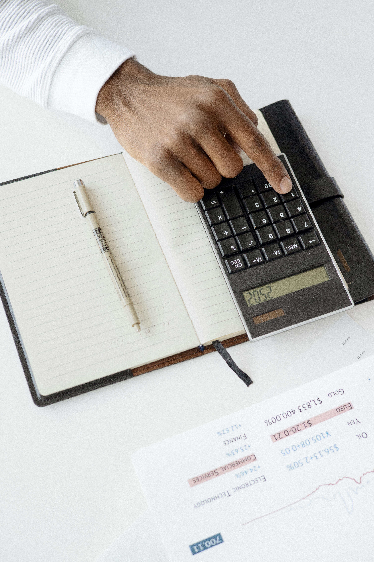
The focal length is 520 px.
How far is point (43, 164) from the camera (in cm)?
50.8
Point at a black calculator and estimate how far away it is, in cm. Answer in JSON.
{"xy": [272, 253], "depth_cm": 44.8}
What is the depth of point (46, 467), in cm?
41.6
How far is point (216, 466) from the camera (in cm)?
39.4
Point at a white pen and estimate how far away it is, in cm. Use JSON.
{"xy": [105, 251], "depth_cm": 45.0}
